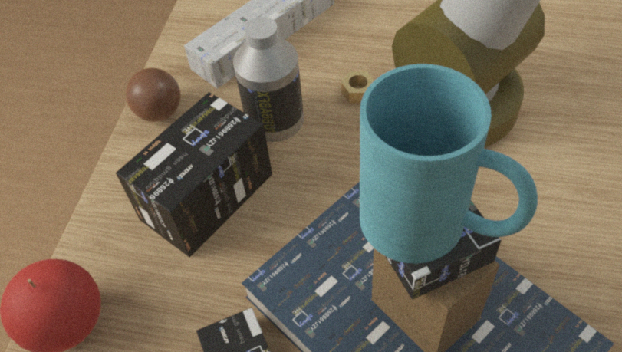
does the ball seen at (153, 94) exceed 100 centimetres in distance from the camera
[A] No
[B] Yes
-> [A] No
camera-to-nut seen at (355, 81) minus camera-to-box seen at (197, 172)?
[A] 15 centimetres
[B] 26 centimetres
-> [A] 15 centimetres
the mug seen at (432, 189) or the spot at (451, 58) nearer to camera
[A] the mug seen at (432, 189)
[B] the spot at (451, 58)
-> [A] the mug seen at (432, 189)
Camera distance of the spot at (601, 278)?
[A] 166 centimetres
[B] 56 centimetres
[C] 96 centimetres
-> [B] 56 centimetres
Please tell me the depth of the spot at (143, 4) as seen from the camera.
[A] 472 centimetres
[B] 51 centimetres
[C] 225 centimetres
[D] 107 centimetres
-> [C] 225 centimetres
What is the distance between the mug seen at (432, 189) and the box seen at (197, 172), measured point to point?
[A] 27 centimetres
[B] 16 centimetres
[C] 9 centimetres
-> [A] 27 centimetres
Which is more close to camera, the spot at (452, 267) or the spot at (415, 27)?
[A] the spot at (452, 267)
[B] the spot at (415, 27)
-> [A] the spot at (452, 267)
